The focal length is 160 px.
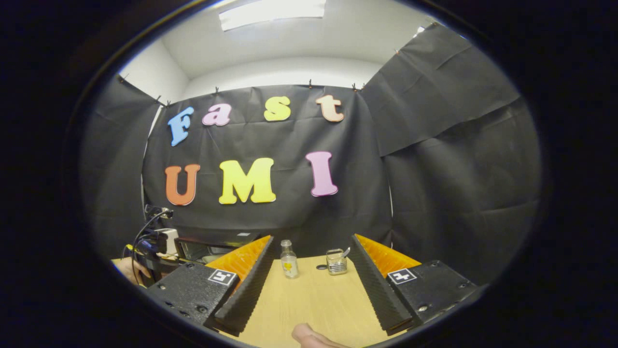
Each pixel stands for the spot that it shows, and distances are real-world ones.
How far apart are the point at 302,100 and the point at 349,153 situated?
58.7 cm

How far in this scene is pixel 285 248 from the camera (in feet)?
1.746

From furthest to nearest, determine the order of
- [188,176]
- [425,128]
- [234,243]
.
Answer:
[188,176] → [425,128] → [234,243]

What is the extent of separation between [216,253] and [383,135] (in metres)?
1.288

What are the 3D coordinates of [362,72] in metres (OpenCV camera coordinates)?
(0.617, -1.398, 1.353)

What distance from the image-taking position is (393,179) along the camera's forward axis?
86.8cm

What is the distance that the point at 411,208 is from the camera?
717 millimetres

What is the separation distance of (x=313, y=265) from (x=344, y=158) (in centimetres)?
72.6

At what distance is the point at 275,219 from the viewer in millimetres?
837

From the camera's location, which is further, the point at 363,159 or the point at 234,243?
the point at 363,159

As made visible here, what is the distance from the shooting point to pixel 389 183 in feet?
2.999

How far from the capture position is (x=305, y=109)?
1.028 metres

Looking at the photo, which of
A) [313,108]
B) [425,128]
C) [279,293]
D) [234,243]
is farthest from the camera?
[313,108]

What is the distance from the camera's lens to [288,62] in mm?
1269

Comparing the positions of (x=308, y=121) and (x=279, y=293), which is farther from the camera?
(x=308, y=121)

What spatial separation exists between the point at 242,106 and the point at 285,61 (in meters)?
0.976

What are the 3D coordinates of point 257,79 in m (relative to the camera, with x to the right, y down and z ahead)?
(-0.497, -1.048, 1.117)

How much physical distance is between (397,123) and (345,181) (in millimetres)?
539

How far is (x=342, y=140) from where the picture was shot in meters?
0.975

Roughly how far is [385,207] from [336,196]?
0.342 meters

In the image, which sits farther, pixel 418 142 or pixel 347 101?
pixel 347 101

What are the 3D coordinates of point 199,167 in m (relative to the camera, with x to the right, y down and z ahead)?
(-0.703, -0.069, 0.806)

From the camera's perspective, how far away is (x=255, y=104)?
973mm
